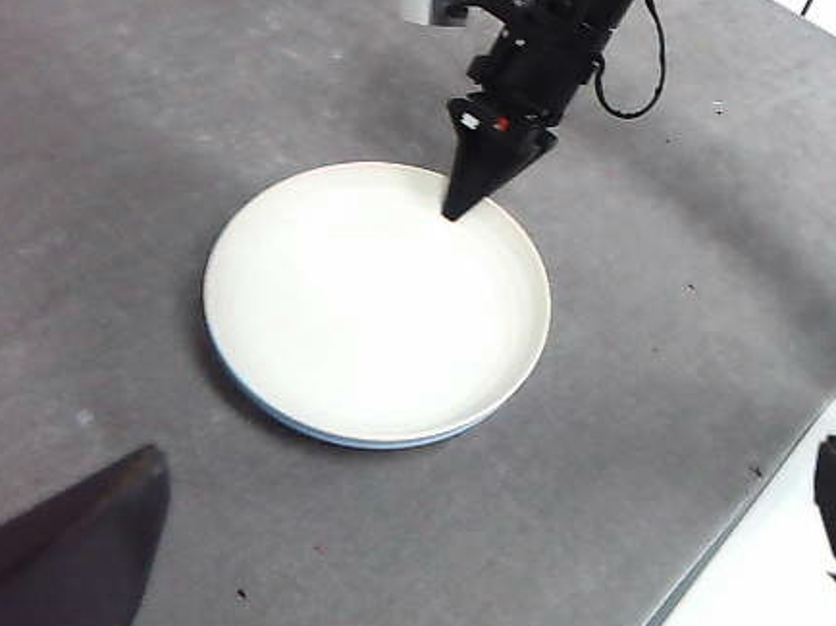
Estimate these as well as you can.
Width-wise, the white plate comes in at 21.9 cm.
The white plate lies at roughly 55.8 cm from the camera.
